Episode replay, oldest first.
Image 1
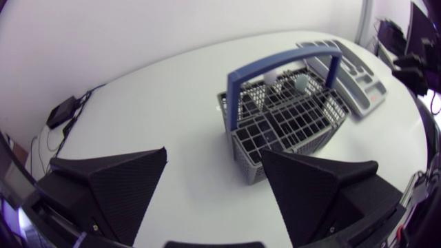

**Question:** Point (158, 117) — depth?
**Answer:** About 431 mm.

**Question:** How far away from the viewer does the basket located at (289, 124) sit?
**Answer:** About 221 mm.

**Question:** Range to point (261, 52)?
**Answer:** About 571 mm.

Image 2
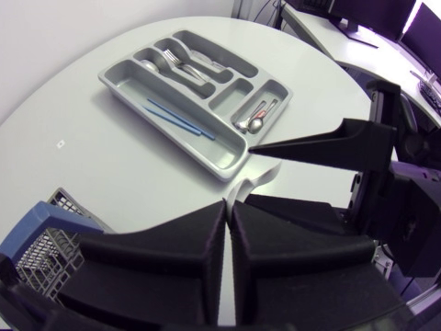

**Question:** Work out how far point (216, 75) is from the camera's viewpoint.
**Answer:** About 457 mm.

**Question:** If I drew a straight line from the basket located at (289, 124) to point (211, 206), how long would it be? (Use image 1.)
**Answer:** About 206 mm.

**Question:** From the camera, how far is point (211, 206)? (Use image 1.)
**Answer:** About 262 mm.

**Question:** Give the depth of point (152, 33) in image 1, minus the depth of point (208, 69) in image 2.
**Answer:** 91 mm.

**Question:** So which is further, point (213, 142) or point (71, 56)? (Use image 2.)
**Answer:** Point (71, 56).

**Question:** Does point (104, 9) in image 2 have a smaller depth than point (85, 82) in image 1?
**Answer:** Yes.

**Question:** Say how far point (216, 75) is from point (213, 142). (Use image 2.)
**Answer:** About 179 mm.

